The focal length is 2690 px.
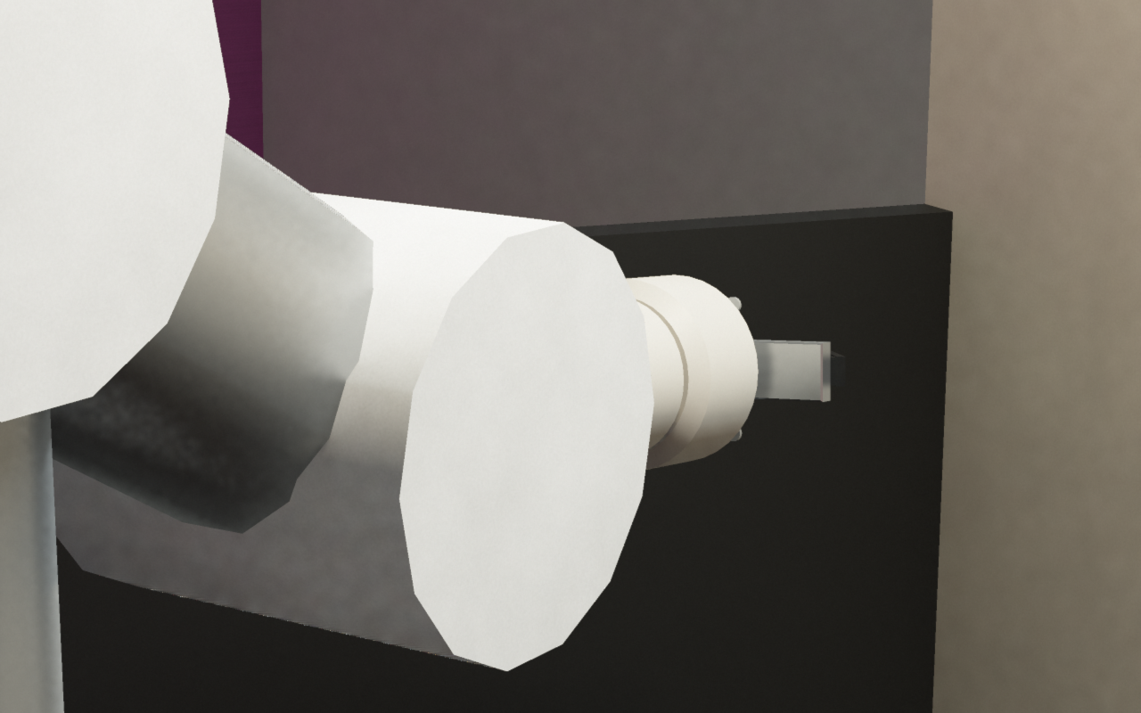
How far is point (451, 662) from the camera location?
969 millimetres

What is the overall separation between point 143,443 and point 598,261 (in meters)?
0.13

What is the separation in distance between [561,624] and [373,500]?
0.08m

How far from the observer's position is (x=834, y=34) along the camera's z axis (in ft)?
12.36

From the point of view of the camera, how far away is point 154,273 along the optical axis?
52.2 cm

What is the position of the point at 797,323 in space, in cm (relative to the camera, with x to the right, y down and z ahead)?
(8.4, -1.2, 100.0)

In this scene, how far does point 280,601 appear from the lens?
64.1 centimetres

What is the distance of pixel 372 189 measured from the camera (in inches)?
177.39

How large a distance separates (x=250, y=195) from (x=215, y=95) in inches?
1.96

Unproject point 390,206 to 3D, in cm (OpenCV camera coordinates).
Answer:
(-4.4, -3.7, 65.7)

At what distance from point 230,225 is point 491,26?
371.4 cm

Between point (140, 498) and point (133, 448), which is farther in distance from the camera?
point (140, 498)

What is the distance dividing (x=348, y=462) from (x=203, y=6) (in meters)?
0.12

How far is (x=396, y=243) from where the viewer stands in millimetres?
626

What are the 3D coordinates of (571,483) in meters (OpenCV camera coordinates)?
(0.000, 0.031, 0.654)

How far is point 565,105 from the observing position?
13.642ft

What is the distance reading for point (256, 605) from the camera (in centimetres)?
64.9

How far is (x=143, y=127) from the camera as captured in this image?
1.686 ft

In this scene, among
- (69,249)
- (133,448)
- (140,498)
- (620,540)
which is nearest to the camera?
(69,249)

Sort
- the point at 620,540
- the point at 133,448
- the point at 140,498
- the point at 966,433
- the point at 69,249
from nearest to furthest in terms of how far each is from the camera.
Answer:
the point at 69,249 → the point at 133,448 → the point at 140,498 → the point at 620,540 → the point at 966,433

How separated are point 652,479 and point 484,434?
0.37 metres

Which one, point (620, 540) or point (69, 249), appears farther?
point (620, 540)
